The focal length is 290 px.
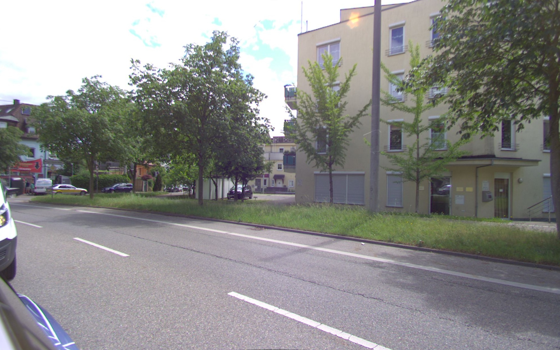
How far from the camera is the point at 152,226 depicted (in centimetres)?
983

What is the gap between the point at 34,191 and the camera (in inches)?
1375

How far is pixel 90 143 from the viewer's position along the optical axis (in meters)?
23.2

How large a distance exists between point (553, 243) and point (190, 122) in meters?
11.9

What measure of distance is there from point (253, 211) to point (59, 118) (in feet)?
47.2

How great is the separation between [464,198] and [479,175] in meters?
1.37

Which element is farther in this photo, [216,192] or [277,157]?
[277,157]

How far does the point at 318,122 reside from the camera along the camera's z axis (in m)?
16.3

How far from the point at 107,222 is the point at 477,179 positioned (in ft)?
57.2

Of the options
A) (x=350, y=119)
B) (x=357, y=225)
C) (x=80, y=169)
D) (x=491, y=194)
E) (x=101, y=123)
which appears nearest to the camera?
(x=357, y=225)

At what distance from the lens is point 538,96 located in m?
8.42

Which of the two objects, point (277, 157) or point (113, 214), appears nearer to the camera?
point (113, 214)

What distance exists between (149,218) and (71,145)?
38.2 feet

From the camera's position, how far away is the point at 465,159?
14313 mm

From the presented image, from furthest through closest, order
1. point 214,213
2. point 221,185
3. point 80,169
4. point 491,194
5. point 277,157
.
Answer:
point 277,157, point 80,169, point 221,185, point 491,194, point 214,213

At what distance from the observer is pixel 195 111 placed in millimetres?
14111

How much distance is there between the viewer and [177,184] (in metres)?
27.2

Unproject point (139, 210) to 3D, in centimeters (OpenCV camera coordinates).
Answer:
(-731, 190, 1561)

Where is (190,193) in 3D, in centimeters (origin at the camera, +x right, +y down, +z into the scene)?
(-872, 192, 2957)

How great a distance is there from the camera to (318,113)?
54.6ft

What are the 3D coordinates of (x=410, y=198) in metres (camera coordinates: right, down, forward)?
(7.83, 1.38, 16.94)

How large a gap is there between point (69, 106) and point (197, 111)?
41.7 ft
